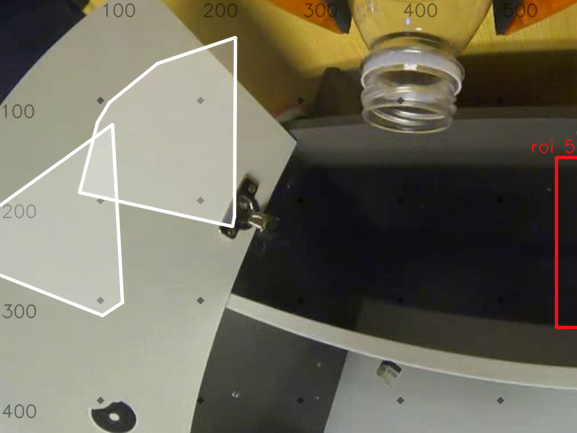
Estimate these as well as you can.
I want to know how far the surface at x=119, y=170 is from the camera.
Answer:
23.2 cm
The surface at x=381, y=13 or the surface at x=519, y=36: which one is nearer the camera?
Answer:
the surface at x=381, y=13
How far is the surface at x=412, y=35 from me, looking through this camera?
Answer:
9.9 cm
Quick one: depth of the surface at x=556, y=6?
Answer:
8.2 cm
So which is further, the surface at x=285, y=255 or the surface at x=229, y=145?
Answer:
the surface at x=285, y=255
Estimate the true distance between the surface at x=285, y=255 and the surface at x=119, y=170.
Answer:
19.2 cm
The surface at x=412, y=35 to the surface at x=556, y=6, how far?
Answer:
5.8 cm
